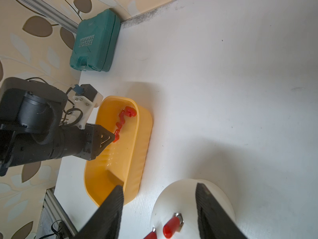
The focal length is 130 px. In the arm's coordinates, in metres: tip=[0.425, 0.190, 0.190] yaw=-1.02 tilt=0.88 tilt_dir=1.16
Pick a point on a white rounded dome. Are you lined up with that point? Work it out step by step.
White rounded dome: pixel (180, 192)
Spot straight below the gripper: (214, 167)
Gap right in the picture ≈ -0.026 m
Gap up in the picture ≈ -0.024 m
Picture right, in the arm's axes = (cos(yaw), sin(yaw)) = (cos(-1.02), sin(-1.02)) = (0.523, -0.852)
Picture up, in the arm's axes = (-sin(yaw), cos(yaw)) = (0.852, 0.523)
Move = gap right · picture right + gap up · picture up = -0.026 · (0.523, -0.852) + (-0.024) · (0.852, 0.523) = (-0.034, 0.010) m
Target = tip + move = (0.425, 0.190) + (-0.034, 0.010) = (0.391, 0.200) m
Length of the move = √((-0.034)² + 0.010²) = 0.035 m
Lined up (within 0.02 m)? 0.035 ≥ 0.02, so no
